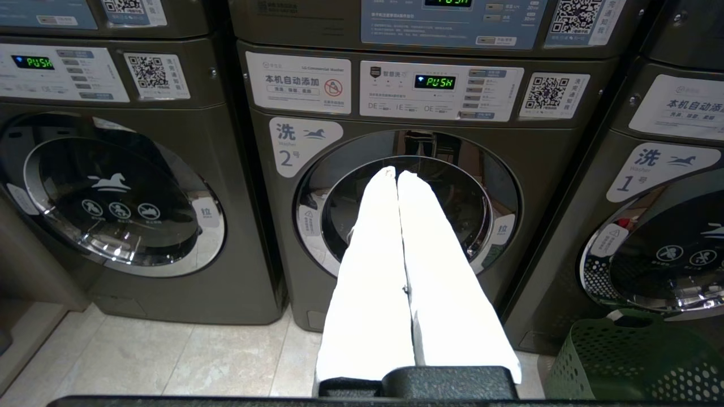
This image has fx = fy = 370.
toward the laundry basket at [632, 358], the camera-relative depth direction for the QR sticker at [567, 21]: farther
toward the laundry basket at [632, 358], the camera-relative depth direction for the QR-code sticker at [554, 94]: farther
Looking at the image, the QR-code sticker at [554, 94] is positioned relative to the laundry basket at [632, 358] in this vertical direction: up.
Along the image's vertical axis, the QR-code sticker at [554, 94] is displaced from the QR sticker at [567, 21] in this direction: down.
